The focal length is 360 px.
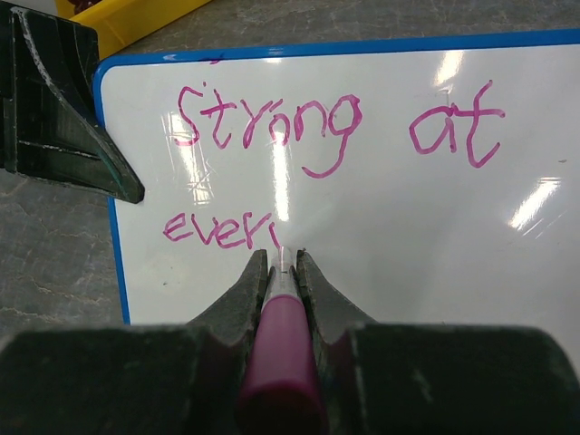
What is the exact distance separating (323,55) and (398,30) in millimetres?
238

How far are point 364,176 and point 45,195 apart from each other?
1.214 feet

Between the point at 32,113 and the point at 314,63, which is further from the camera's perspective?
the point at 32,113

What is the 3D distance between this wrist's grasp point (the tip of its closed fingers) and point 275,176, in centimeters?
6.7

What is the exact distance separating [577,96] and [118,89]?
24.2 cm

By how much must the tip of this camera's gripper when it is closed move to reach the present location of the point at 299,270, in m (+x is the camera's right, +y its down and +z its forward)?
(0.006, 0.000, -0.025)

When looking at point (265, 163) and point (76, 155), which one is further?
point (76, 155)

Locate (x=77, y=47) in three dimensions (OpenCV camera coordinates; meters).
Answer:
(-0.137, -0.111, 0.228)

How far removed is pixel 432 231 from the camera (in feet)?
0.591

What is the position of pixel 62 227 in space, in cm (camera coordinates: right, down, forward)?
(-23.6, 0.9, 36.6)

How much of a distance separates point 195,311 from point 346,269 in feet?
0.368

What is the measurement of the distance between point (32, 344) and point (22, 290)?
39.8cm

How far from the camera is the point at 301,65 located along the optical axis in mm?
181

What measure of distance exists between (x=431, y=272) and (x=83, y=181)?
225 millimetres

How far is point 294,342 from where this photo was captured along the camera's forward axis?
70 mm

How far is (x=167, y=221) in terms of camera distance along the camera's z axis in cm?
23.4

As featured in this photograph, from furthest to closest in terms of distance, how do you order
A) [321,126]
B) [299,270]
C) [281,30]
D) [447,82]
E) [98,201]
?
1. [281,30]
2. [98,201]
3. [321,126]
4. [447,82]
5. [299,270]

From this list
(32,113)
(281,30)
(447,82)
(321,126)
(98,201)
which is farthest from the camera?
(281,30)

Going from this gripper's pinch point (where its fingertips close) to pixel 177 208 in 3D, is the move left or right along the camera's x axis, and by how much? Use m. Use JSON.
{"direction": "left", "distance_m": 0.070}

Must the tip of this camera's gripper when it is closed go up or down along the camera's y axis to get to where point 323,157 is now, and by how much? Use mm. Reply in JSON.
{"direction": "up", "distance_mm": 51}

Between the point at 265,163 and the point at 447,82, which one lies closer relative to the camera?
the point at 447,82

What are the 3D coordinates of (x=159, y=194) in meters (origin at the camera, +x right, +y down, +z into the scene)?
(-0.084, -0.015, 0.230)

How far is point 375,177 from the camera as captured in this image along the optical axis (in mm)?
183

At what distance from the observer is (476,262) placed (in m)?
0.177

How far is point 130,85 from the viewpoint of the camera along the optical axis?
216 mm

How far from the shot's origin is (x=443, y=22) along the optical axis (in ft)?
1.159

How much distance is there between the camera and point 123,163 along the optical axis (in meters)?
0.228
